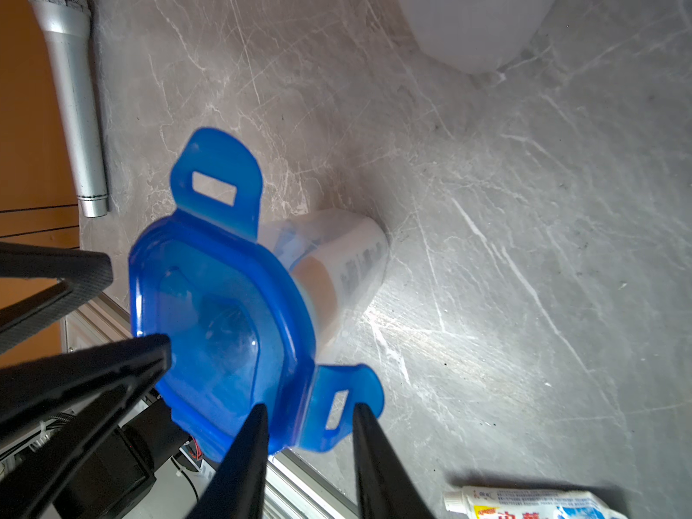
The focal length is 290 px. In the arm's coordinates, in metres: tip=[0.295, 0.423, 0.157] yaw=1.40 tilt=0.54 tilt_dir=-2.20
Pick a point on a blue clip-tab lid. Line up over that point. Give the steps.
Blue clip-tab lid: at (219, 315)
Going straight down, the gripper lands at: (312, 418)
Offset right in the picture ≈ -0.030 m
Offset up in the picture ≈ 0.030 m
Picture right, in the arm's axes = (cos(yaw), sin(yaw)) = (cos(1.40), sin(1.40)) = (0.170, 0.985)
Picture up, in the arm's axes = (-sin(yaw), cos(yaw)) = (-0.985, 0.170)
Move = offset right × picture right + offset up × picture up = -0.030 × (0.170, 0.985) + 0.030 × (-0.985, 0.170) = (-0.035, -0.024) m
Goal = tip + move = (0.295, 0.423) + (-0.035, -0.024) = (0.260, 0.399) m
Distance to move = √((-0.035)² + (-0.024)²) = 0.042 m
Lined up before the move (within 0.02 m)? 0.042 ≥ 0.02, so no
